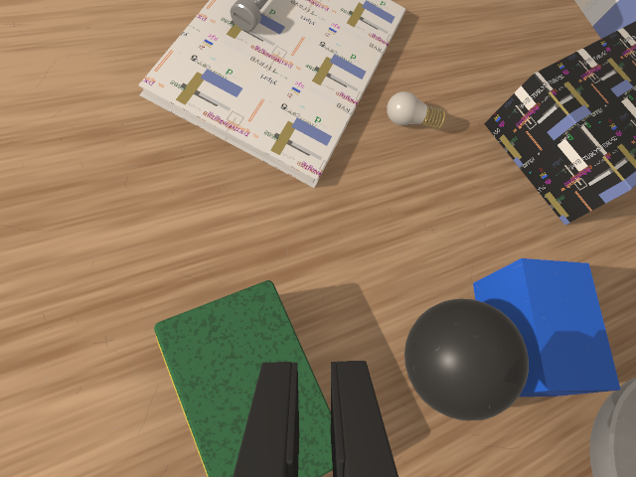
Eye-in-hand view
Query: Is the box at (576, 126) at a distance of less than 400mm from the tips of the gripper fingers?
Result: Yes
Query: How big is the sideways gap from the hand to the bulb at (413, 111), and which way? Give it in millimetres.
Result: right by 69
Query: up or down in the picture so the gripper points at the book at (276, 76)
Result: up
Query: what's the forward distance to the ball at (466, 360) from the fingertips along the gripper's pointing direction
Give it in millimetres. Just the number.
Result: 88
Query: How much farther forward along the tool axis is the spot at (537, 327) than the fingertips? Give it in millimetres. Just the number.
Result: 116
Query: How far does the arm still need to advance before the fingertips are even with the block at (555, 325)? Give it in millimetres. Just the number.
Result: 119
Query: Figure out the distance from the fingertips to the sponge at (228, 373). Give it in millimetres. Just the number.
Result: 102
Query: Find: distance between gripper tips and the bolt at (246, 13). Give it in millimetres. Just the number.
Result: 265
